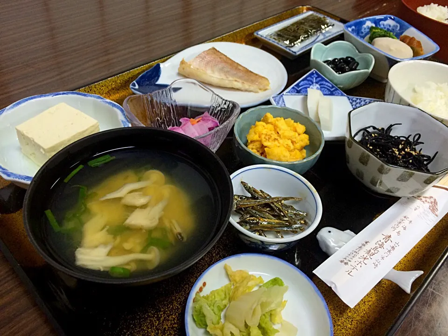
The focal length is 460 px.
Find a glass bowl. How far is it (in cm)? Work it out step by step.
Position in the image: (183, 107)
Edges: (123, 101), (237, 115)
Size in pixels = sqrt((237 - 123)^2 + (115 - 101)^2) = 115 px
True size: about 11.6 cm
Distance = focal length * true size / size in pixels = 460 * 11.6 / 115 = 46.4 cm
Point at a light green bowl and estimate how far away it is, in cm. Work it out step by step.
Position in the image: (276, 113)
Edges: (233, 129), (323, 145)
Size in pixels = sqrt((323 - 233)^2 + (145 - 129)^2) = 91 px
True size: about 9.1 cm
Distance = focal length * true size / size in pixels = 460 * 9.1 / 91 = 46.0 cm
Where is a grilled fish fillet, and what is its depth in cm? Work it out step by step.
Position in the image: (222, 72)
Edges: (180, 61), (269, 86)
Size in pixels = sqrt((269 - 180)^2 + (86 - 61)^2) = 92 px
True size: about 10.7 cm
Distance = focal length * true size / size in pixels = 460 * 10.7 / 92 = 53.5 cm
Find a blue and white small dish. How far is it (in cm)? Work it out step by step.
Position in the image: (231, 52)
Edges: (130, 84), (286, 71)
Size in pixels = sqrt((286 - 130)^2 + (84 - 71)^2) = 157 px
True size: about 18.6 cm
Distance = focal length * true size / size in pixels = 460 * 18.6 / 157 = 54.5 cm
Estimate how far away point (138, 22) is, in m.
0.648
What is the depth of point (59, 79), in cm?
52.6
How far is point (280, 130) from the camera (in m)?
0.450
